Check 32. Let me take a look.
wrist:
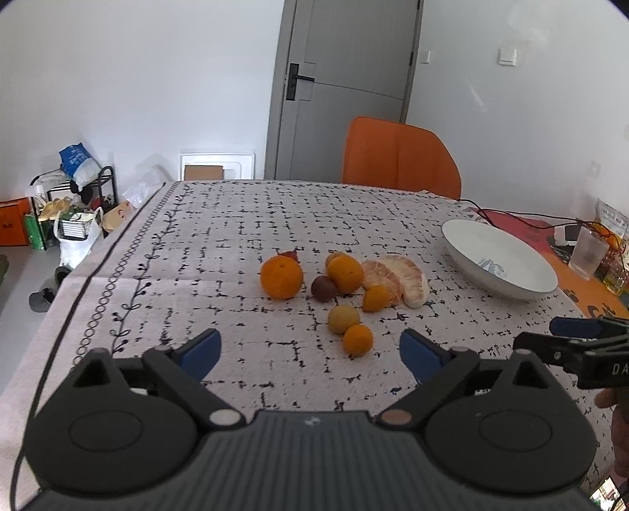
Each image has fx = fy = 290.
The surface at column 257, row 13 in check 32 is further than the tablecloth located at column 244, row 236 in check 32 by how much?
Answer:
Estimated 83.3 cm.
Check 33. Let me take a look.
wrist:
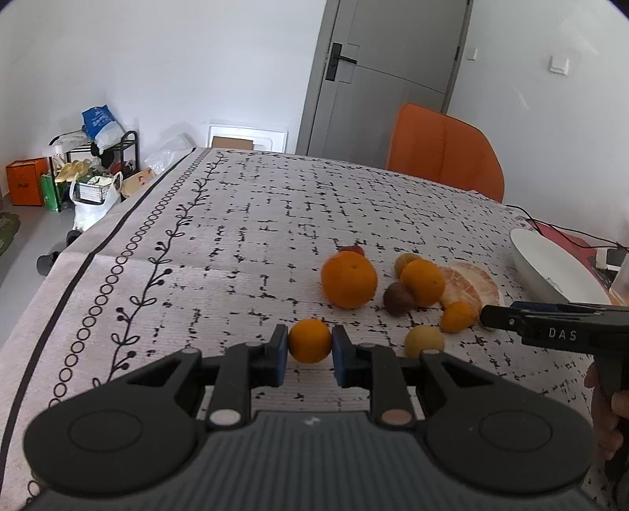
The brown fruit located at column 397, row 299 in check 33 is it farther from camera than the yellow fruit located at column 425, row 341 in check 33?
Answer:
Yes.
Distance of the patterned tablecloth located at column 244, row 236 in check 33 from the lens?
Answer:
Close to 25.9 cm.
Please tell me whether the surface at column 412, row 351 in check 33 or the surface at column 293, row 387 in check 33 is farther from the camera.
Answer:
The surface at column 412, row 351 in check 33 is the farther one.
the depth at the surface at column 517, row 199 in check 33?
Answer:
103.5 cm or so.
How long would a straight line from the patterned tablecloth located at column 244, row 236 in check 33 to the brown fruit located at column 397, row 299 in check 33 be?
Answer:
My estimate is 14.3 cm.
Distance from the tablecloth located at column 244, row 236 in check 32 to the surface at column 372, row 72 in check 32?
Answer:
Just about 169.6 cm.
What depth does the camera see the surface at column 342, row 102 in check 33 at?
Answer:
150.0 cm or so.
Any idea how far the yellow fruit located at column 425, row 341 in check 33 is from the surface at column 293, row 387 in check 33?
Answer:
About 9.0 cm, straight-line.
